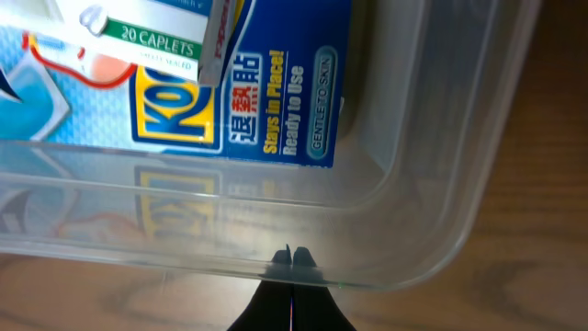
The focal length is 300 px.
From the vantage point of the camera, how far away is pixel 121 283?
18.8 cm

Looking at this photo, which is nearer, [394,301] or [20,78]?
[20,78]

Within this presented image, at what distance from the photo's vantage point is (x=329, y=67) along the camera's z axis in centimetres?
12.2

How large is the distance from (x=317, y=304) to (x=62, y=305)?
0.215 metres

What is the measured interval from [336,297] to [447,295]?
67 millimetres

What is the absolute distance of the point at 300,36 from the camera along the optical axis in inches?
4.65

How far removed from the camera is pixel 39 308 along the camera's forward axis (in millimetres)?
196

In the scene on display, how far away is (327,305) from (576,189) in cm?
17.8

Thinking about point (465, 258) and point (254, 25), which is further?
point (465, 258)

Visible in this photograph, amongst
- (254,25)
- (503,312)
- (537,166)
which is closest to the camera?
(254,25)

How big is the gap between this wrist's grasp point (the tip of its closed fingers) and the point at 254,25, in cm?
9.4

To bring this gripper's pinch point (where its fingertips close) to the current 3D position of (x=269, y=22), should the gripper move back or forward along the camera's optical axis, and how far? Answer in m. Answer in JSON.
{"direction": "forward", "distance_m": 0.022}

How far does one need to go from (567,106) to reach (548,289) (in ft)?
0.354

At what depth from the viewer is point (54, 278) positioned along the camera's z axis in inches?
7.46

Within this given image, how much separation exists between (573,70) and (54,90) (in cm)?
24.3

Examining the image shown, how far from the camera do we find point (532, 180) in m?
0.160

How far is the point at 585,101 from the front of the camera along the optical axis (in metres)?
0.148

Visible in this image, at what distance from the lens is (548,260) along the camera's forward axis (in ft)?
0.562

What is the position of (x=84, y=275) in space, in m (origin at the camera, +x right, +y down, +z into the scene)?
(-0.131, 0.071, 0.188)

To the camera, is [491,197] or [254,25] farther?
[491,197]

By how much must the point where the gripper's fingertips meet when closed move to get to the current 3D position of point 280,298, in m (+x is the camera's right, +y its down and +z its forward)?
(-0.002, -0.006, -0.030)

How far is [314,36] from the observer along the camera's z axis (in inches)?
4.65

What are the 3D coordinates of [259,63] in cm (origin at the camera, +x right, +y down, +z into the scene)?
(-1.3, -4.1, 12.2)

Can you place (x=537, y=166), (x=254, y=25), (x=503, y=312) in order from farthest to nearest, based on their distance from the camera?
(x=503, y=312), (x=537, y=166), (x=254, y=25)

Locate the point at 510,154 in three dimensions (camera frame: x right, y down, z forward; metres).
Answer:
(0.116, -0.005, 0.156)

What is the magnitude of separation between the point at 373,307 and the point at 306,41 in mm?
159

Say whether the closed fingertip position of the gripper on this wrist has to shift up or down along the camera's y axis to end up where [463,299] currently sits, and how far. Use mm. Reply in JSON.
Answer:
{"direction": "down", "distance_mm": 47}
